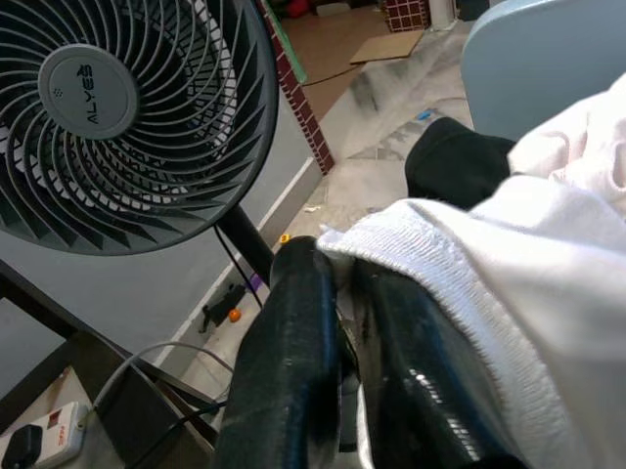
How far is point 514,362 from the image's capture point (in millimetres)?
73

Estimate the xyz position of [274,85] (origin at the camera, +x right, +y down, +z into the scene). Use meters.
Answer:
(-0.035, -0.122, 0.329)

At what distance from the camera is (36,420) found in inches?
18.92

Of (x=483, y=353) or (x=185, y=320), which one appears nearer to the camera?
(x=483, y=353)

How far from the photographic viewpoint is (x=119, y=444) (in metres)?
0.432

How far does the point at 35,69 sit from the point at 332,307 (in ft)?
1.059

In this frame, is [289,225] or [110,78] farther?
[289,225]

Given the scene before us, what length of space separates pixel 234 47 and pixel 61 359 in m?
0.538

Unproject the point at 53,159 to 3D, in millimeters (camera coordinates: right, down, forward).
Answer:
(-206, -57, 310)

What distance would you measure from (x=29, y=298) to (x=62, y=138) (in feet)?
1.179

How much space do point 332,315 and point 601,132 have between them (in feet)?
0.647

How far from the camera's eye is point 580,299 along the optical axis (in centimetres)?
8.0

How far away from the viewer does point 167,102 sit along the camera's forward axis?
317mm

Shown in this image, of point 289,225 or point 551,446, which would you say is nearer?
point 551,446

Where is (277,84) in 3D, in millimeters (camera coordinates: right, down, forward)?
(-33, -124, 332)

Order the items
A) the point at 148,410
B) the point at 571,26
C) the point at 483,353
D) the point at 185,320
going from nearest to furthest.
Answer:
the point at 483,353
the point at 571,26
the point at 148,410
the point at 185,320

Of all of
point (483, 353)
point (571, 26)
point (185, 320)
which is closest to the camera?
point (483, 353)

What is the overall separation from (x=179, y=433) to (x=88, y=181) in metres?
0.269

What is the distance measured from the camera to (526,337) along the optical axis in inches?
2.99

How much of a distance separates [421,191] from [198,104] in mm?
202

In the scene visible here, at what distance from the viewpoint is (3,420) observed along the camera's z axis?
0.542 metres

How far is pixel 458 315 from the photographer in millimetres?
68

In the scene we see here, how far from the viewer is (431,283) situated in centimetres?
6.8
